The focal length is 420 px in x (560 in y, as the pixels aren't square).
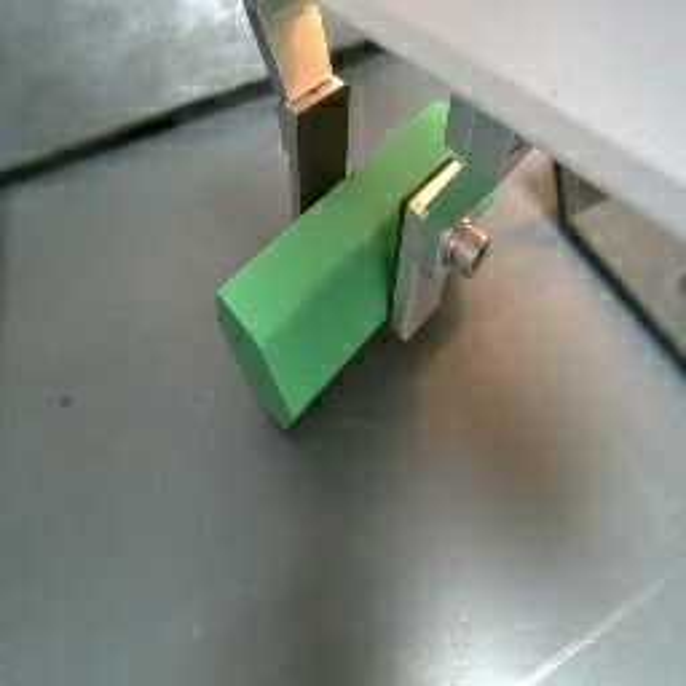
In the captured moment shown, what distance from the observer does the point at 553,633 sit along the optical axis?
0.117 m

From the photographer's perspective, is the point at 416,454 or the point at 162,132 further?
the point at 162,132

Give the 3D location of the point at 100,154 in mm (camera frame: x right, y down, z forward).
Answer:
(-133, -82, 236)

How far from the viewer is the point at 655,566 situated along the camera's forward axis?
124mm

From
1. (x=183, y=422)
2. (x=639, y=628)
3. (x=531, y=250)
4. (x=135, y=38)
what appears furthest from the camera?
(x=135, y=38)

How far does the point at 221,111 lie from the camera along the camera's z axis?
0.248 m

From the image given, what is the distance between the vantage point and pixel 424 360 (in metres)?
0.161

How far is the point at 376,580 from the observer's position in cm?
12.6

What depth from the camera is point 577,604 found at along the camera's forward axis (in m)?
0.120

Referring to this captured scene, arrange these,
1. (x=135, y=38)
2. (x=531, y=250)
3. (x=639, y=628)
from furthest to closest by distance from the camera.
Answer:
(x=135, y=38), (x=531, y=250), (x=639, y=628)

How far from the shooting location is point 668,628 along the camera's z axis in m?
0.116

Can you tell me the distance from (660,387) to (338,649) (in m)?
0.133

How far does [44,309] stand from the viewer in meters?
0.183

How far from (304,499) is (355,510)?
0.056 feet

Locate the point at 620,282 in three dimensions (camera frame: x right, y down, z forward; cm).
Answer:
(11.4, -1.9, 16.6)

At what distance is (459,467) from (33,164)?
247 mm

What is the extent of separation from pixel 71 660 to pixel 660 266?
0.232 metres

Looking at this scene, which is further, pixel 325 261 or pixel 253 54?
pixel 253 54

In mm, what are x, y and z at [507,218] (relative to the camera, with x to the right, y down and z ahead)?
(81, -45, 195)

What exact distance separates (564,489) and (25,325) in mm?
217

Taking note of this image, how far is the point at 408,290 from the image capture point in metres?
0.130

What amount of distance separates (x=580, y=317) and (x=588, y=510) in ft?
0.201

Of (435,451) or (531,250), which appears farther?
(531,250)
